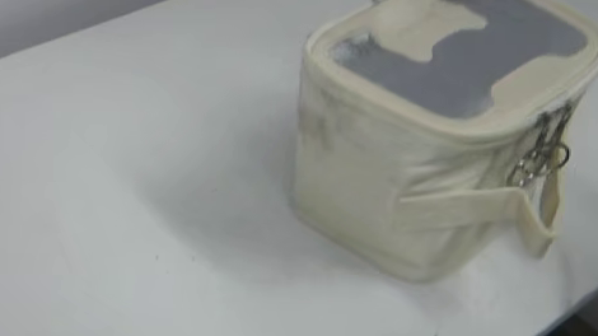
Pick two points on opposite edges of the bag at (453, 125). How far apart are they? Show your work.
Actual size ≈ 18.9 cm
Endpoints: (299, 83), (567, 157)
Apparent size = √((567 − 299)² + (157 − 83)²) = 278 px
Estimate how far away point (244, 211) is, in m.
0.508
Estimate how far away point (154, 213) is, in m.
0.511
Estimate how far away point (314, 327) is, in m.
0.430
